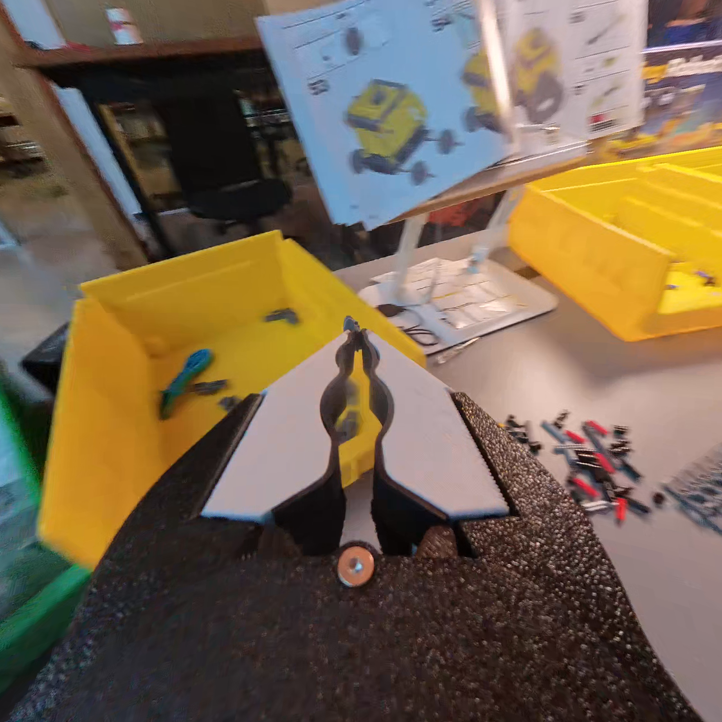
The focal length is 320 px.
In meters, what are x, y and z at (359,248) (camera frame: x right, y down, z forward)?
(-0.013, -0.792, 2.237)

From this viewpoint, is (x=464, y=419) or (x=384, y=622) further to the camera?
(x=464, y=419)

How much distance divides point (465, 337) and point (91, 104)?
1.75 metres

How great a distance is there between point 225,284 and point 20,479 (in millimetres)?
251

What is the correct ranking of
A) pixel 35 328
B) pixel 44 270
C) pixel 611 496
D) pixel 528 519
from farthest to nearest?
pixel 44 270 → pixel 35 328 → pixel 611 496 → pixel 528 519

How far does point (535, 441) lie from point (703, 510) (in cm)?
10.7

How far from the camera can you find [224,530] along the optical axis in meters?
0.06

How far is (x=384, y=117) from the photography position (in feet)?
0.75

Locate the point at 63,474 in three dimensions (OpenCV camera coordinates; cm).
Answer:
(-15.5, 5.9, 16.6)

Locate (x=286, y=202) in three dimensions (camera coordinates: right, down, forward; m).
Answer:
(-0.412, -0.881, 1.773)

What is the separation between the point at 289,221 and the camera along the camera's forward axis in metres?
2.75

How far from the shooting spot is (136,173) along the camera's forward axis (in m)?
3.17

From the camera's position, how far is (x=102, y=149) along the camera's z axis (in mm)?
2680

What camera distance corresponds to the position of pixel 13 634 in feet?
0.51

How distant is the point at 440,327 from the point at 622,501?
22.4 cm

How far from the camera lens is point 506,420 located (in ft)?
0.93

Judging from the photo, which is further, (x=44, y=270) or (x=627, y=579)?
(x=44, y=270)

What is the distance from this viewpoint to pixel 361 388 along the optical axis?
313mm

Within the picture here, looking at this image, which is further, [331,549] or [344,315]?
[344,315]

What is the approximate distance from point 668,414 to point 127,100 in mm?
1782

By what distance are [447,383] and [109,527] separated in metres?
0.28

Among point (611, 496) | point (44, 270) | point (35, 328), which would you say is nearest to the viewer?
point (611, 496)

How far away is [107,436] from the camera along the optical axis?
21.9 cm
